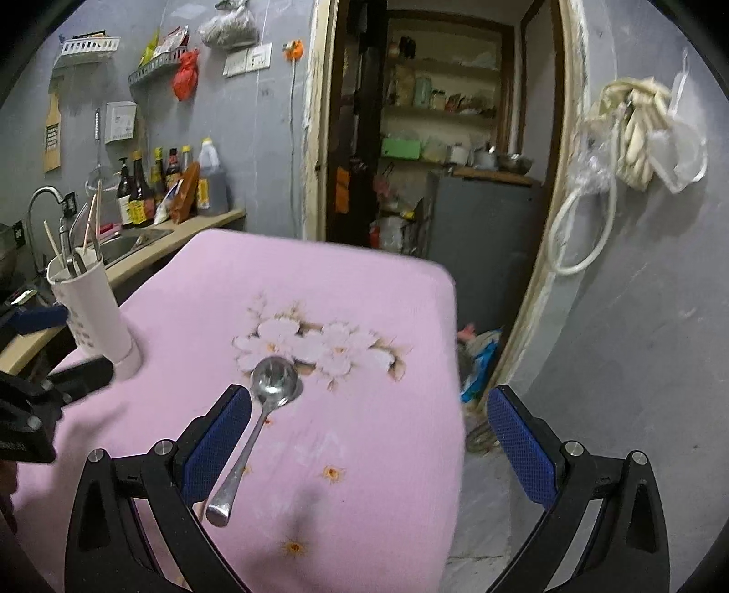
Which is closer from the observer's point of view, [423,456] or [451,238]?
[423,456]

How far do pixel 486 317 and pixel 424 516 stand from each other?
3.922 ft

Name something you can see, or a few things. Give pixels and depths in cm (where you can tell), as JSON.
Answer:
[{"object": "open doorway", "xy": [447, 137], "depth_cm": 165.5}, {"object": "metal spoon", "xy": [268, 407], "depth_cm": 21.4}, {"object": "white utensil holder", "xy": [98, 310]}, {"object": "pink tablecloth", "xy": [365, 297], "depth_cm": 38.0}, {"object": "printed white flowers", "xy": [315, 345], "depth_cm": 29.2}]

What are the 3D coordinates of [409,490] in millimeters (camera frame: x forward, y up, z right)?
(163, -127, 30)

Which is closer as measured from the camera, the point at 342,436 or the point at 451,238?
the point at 342,436

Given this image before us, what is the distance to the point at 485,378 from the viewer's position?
1062mm

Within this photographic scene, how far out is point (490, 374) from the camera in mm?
1021

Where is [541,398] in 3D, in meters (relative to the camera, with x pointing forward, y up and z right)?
(0.771, -0.305, 0.589)

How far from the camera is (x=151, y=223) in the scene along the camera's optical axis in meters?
0.708

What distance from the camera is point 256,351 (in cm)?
27.9

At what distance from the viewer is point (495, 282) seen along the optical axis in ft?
3.693

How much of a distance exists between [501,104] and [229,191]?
1759mm

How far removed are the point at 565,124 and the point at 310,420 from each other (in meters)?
0.877

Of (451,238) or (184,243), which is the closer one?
(184,243)

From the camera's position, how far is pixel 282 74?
557 millimetres

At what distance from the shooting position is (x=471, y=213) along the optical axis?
99.4 cm

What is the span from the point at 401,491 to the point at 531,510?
0.775 meters

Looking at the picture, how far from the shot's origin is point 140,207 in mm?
642
